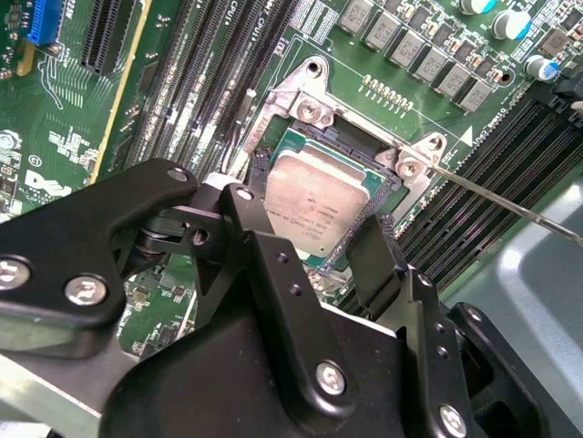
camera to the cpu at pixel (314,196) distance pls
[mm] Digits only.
147

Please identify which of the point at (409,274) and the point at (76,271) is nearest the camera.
point at (76,271)

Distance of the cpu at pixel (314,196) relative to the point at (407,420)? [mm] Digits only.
91

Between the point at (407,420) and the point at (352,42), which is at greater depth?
point at (352,42)

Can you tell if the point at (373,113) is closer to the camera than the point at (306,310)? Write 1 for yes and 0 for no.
0

